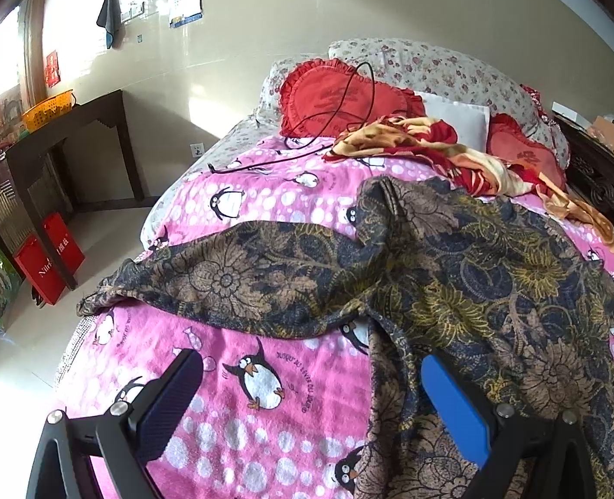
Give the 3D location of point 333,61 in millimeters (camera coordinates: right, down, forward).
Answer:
(87, -657, 753)

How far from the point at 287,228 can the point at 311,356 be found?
14.6 centimetres

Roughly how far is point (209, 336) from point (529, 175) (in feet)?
2.23

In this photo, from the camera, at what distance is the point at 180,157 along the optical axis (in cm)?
136.9

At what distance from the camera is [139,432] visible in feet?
0.17

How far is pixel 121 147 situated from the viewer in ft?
4.18

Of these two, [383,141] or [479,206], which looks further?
[383,141]

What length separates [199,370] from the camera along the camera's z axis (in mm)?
100

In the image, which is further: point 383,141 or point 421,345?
point 383,141

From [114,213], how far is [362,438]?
1.94m

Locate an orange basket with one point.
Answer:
(47, 108)

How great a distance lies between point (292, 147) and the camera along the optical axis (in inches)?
24.67

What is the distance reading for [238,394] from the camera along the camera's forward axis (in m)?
0.18

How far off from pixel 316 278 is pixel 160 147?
5.053 ft

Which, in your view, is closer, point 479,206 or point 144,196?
point 479,206

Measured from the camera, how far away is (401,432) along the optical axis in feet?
0.51

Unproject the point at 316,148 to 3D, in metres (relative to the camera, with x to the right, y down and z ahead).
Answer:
(0.018, -0.199, 0.499)

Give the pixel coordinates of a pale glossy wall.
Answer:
(279, 37)

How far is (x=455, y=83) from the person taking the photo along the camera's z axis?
0.71m

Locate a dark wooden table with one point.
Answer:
[63, 128]

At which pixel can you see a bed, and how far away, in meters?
(279,414), 0.174 meters

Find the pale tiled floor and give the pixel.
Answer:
[106,232]
